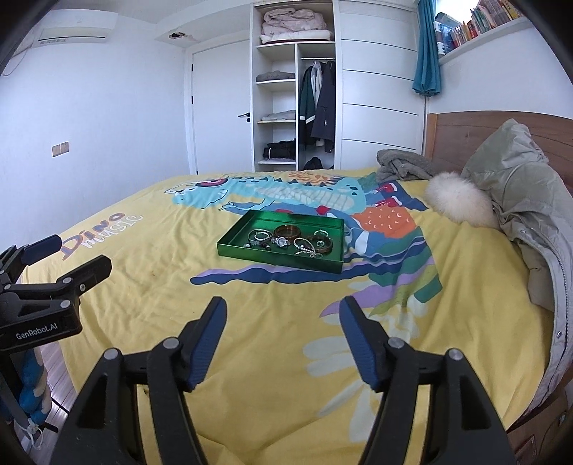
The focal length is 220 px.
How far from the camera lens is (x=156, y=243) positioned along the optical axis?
58.0 centimetres

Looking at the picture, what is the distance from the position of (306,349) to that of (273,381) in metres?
0.074

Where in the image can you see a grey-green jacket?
[519, 200]

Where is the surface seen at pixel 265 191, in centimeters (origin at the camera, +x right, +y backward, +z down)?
(-7.8, -96.1, -21.7)

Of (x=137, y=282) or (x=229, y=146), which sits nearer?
(x=137, y=282)

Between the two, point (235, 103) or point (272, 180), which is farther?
point (235, 103)

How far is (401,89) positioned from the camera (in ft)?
4.037

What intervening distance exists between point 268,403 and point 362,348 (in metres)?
0.230

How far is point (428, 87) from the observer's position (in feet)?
3.093

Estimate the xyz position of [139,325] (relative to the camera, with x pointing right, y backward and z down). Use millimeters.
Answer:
(-275, -330, 161)

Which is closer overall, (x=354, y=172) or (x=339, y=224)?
(x=339, y=224)

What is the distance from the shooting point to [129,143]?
1.627m

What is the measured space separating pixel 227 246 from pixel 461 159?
1157 mm

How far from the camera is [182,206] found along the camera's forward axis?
2.663 feet

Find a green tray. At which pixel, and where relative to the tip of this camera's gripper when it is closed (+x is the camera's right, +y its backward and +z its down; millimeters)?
(272, 256), offset (-26, -363, -2)

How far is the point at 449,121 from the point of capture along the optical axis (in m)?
0.854

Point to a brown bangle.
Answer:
[287,231]

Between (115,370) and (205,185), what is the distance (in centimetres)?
120.0

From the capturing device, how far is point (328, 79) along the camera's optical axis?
1.418 metres

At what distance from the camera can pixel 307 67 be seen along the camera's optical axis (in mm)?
1559

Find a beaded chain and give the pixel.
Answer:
(304, 247)
